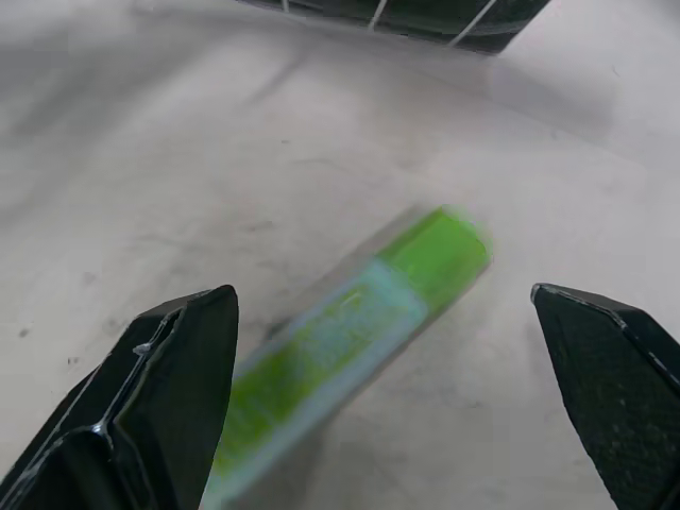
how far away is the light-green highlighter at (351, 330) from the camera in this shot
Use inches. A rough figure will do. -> It's 5 inches away.
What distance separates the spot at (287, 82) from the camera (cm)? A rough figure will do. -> 18 centimeters from the camera.
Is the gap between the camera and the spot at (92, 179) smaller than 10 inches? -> yep
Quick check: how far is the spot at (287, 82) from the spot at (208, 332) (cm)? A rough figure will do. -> It comes to 14 centimeters.
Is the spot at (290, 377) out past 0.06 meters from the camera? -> yep
